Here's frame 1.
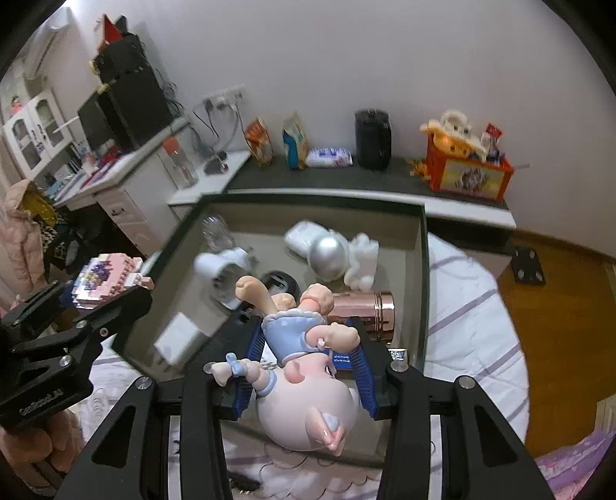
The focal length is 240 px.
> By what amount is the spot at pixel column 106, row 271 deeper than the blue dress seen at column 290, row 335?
Estimated 2.2 centimeters.
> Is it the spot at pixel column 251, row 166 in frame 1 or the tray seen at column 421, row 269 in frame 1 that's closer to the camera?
The nearer one is the tray seen at column 421, row 269 in frame 1.
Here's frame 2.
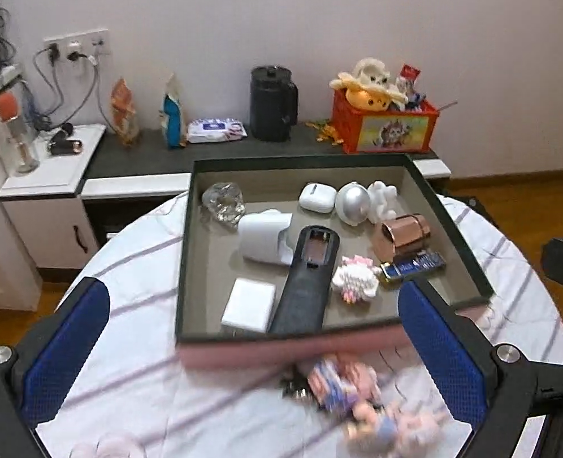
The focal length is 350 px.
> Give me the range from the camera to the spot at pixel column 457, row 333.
Roughly 8.2 centimeters from the viewpoint.
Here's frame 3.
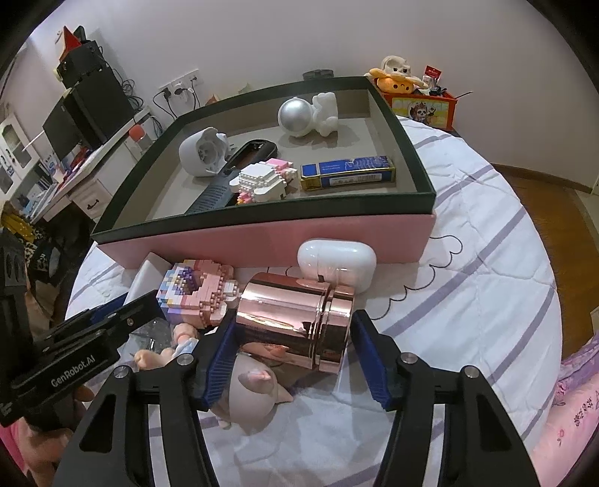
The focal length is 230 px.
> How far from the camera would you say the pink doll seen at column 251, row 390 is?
8.9 centimeters or so.
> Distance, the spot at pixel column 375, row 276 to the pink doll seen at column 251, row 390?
About 10.0 centimeters, straight-line.
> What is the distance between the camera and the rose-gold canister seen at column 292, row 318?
That's 10.0 centimeters.
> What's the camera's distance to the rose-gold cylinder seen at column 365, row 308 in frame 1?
About 17.1 centimeters.
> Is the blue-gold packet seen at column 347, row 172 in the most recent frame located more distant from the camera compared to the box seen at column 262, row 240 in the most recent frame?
Yes.
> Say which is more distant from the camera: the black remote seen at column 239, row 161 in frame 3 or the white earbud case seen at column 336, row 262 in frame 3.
The black remote, I'd say.
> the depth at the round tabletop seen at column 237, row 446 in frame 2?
It's roughly 23.1 centimeters from the lens.
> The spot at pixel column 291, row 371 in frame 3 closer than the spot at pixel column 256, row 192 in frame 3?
Yes.
